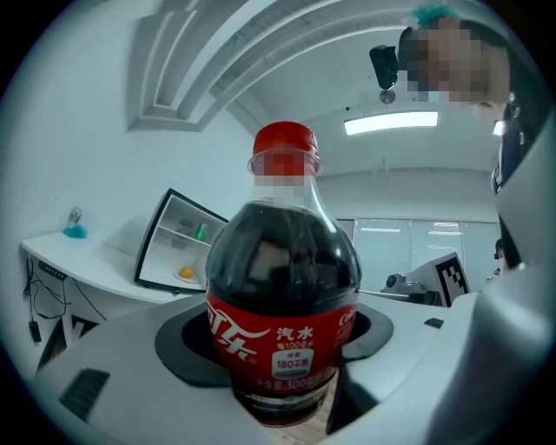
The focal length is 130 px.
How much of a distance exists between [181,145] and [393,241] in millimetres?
3326

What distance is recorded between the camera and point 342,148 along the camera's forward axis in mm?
2129

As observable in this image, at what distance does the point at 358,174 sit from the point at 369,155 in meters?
0.564

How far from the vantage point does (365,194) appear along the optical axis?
2407 millimetres

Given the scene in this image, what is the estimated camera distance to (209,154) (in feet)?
3.625

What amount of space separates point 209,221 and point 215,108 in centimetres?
90.3

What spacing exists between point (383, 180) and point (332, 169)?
113.5 centimetres

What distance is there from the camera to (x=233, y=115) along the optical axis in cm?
127.2

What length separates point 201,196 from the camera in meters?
1.072

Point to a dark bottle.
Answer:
(284, 296)

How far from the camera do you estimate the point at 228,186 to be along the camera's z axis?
4.210ft

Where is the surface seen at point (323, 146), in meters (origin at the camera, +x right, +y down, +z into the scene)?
(0.873, -1.482, 2.234)

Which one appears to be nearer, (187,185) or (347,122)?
(187,185)

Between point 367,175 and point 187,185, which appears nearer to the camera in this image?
point 187,185

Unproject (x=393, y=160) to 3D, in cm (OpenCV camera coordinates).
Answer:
(222.5, -122.4, 191.0)

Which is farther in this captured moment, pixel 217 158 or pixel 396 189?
pixel 396 189

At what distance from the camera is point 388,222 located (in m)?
2.072

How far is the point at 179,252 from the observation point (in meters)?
0.718
